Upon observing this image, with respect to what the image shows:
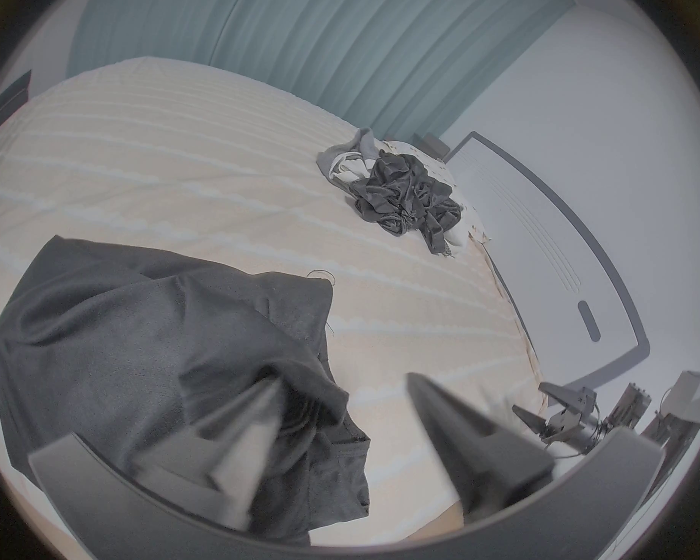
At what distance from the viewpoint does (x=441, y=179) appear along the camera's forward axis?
0.777m

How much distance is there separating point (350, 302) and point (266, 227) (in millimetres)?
133

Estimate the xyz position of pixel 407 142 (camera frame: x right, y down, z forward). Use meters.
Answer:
(0.483, -1.132, 1.395)

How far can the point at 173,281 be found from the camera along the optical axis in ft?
0.372

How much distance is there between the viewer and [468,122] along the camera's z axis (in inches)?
41.30

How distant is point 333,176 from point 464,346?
41.0cm

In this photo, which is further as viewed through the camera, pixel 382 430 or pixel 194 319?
pixel 382 430

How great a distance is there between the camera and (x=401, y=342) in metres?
0.242

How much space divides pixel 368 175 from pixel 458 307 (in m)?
0.326

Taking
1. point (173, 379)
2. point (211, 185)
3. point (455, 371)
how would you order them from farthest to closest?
point (455, 371) > point (211, 185) > point (173, 379)

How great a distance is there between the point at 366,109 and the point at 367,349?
155.5 centimetres

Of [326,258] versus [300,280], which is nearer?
[300,280]

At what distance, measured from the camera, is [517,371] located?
42.2 centimetres

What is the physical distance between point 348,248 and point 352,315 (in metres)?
0.105

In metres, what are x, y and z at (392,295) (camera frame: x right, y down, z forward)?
(0.061, 0.023, 0.281)

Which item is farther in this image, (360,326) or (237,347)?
(360,326)

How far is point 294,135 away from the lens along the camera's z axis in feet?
1.373

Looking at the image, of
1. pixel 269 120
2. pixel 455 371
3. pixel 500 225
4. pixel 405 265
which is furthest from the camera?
pixel 500 225

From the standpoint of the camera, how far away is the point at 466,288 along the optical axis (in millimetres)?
475

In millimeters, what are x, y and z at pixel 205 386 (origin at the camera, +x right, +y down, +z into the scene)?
(-94, 70, 101)

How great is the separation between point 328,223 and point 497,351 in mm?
488

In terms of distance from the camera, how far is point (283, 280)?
17.5 centimetres

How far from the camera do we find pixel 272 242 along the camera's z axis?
210 mm
